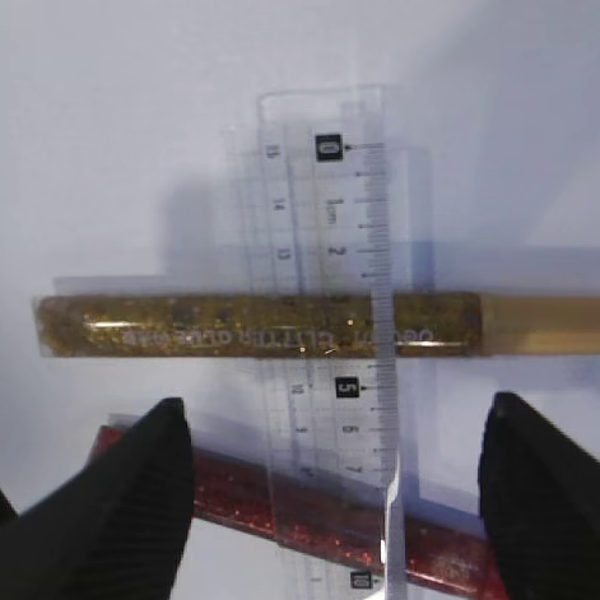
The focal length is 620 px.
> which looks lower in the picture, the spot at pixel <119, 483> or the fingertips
In the picture, the spot at pixel <119, 483> appears lower than the fingertips.
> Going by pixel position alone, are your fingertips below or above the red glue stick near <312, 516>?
In the picture, the fingertips are above the red glue stick near <312, 516>.
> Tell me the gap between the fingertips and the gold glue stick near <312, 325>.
Roughly 20 mm.
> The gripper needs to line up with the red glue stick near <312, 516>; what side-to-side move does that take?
Something like 5 mm left.
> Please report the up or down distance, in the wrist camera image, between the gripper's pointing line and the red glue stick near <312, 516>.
Move 37 mm down.
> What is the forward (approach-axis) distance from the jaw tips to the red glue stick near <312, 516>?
11 mm.
